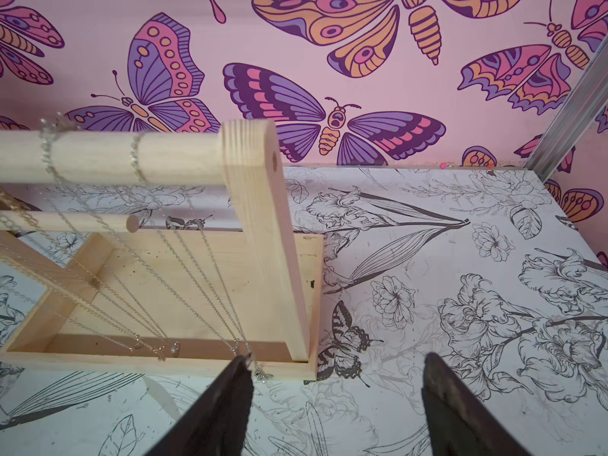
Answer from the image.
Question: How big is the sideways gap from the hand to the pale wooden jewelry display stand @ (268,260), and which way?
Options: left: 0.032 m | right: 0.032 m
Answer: left: 0.032 m

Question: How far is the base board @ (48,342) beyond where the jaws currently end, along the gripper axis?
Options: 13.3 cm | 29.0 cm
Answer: 13.3 cm

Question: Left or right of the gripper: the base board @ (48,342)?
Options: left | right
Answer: left

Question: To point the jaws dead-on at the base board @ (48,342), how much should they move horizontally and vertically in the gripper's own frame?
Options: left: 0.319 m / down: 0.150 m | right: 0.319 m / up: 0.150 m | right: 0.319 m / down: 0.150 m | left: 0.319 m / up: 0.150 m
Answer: left: 0.319 m / down: 0.150 m

